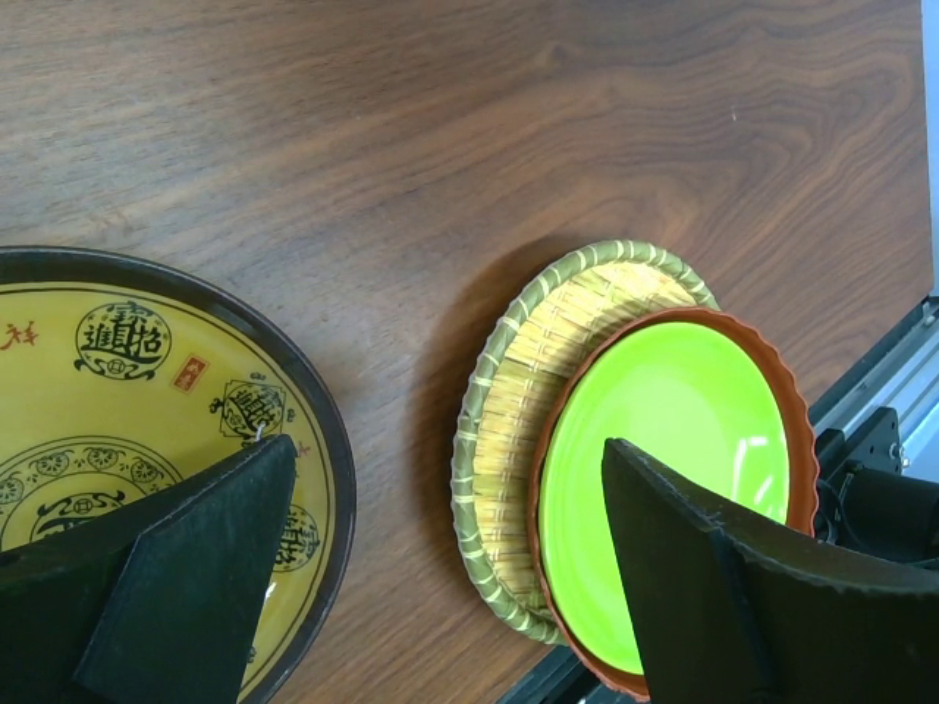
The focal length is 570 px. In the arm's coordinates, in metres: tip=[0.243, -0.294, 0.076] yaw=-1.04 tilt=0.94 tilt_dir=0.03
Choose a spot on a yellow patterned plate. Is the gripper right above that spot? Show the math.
Yellow patterned plate: at (141, 374)
Going straight down, the gripper lands at: (353, 417)
Gap right in the image ≈ -0.066 m
Gap up in the image ≈ 0.019 m
Image right, in the arm's axes = (cos(yaw), sin(yaw)) = (cos(-1.04), sin(-1.04)) = (0.506, -0.862)
Image up, in the arm's axes = (-sin(yaw), cos(yaw)) = (0.862, 0.506)
Move = gap right × image right + gap up × image up = -0.066 × (0.506, -0.862) + 0.019 × (0.862, 0.506) = (-0.017, 0.067) m
Goal = tip + move = (0.243, -0.294) + (-0.017, 0.067) = (0.226, -0.227) m
Distance to move = √((-0.017)² + 0.067²) = 0.069 m
Lined up (within 0.02 m)? 0.069 ≥ 0.02, so no
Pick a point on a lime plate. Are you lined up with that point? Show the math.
Lime plate: at (677, 389)
Going straight down, the gripper lands at: (353, 417)
Gap right in the image ≈ 0.145 m
Gap up in the image ≈ 0.004 m
Image right, in the arm's axes = (cos(yaw), sin(yaw)) = (cos(-1.04), sin(-1.04)) = (0.506, -0.862)
Image up, in the arm's axes = (-sin(yaw), cos(yaw)) = (0.862, 0.506)
Move = gap right × image right + gap up × image up = 0.145 × (0.506, -0.862) + 0.004 × (0.862, 0.506) = (0.077, -0.123) m
Goal = tip + move = (0.243, -0.294) + (0.077, -0.123) = (0.320, -0.417) m
Distance to move = √(0.077² + (-0.123)²) = 0.145 m
Lined up (within 0.02 m)? 0.145 ≥ 0.02, so no
